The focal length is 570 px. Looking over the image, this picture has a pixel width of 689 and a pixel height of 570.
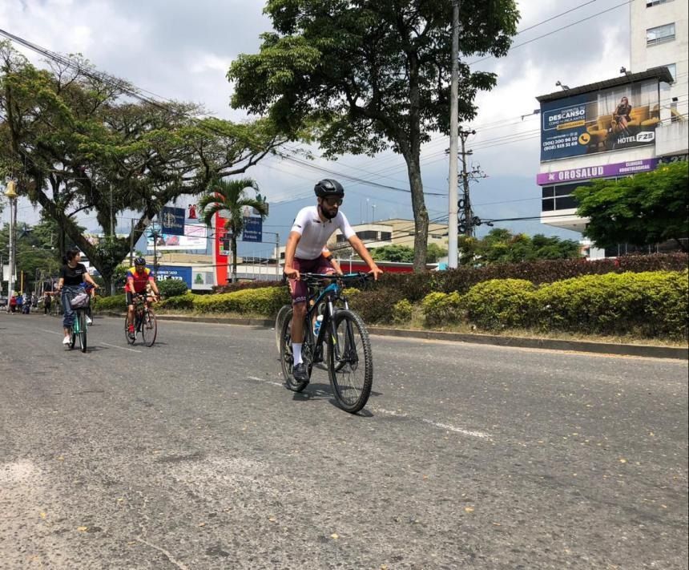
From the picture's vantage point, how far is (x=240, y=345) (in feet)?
28.3

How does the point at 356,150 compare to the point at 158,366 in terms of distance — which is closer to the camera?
the point at 158,366

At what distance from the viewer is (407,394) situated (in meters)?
4.34

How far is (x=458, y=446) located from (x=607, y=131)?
6.68 ft

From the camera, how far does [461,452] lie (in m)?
2.94

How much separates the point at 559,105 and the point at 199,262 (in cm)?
7689

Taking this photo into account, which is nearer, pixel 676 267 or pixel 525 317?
pixel 676 267

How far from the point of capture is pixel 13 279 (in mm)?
45781

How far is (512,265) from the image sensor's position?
9.00 meters

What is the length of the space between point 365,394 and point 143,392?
2388 millimetres

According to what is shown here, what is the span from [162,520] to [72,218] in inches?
1387

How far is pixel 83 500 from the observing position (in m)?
2.59

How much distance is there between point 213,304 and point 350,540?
19.3m

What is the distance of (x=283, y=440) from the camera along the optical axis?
3.36m

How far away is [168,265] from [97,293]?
22.4 metres

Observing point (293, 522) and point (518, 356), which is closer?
point (293, 522)

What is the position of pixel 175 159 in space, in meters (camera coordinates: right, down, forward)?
(-8.85, -6.57, 29.91)

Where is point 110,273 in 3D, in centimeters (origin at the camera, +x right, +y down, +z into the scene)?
(-1368, -66, 3356)

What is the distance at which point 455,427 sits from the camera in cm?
341

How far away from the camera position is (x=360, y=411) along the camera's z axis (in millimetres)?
3803

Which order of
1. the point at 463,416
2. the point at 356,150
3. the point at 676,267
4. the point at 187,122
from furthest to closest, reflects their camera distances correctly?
the point at 187,122
the point at 356,150
the point at 463,416
the point at 676,267

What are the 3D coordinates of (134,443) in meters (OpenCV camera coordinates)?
(-1.26, 0.95, 3.42)

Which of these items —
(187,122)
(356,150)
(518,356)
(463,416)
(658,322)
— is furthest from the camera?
(187,122)
